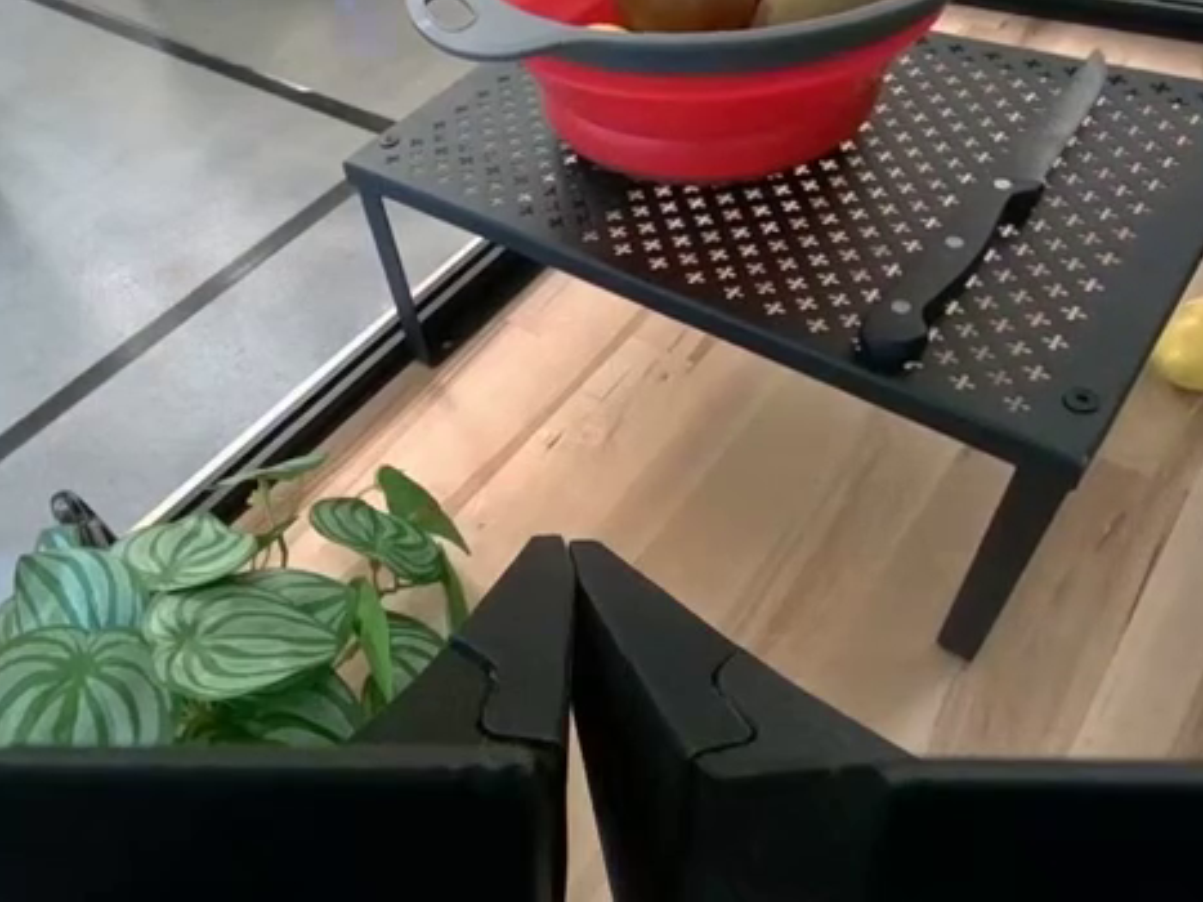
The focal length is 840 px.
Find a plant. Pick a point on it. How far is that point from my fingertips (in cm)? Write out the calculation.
Where the fingertips would meet: at (561, 591), depth ≈ 11.0 cm
Plant: at (166, 640), depth ≈ 24.3 cm
Forward = object depth - fingertip depth = 24.3 - 11.0 = 13.3 cm
Right of the fingertips ≈ -10.3 cm
Down from the fingertips ≈ 3.8 cm
Total distance = sqrt(forward^2 + right^2 + down^2) = sqrt(13.3^2 + (-10.3)^2 + 3.8^2) = 17.2 cm
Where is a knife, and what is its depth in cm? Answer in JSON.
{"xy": [900, 320], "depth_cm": 26.1}
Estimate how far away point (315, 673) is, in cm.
26.1
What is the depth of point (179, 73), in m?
2.812
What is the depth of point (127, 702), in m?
0.228
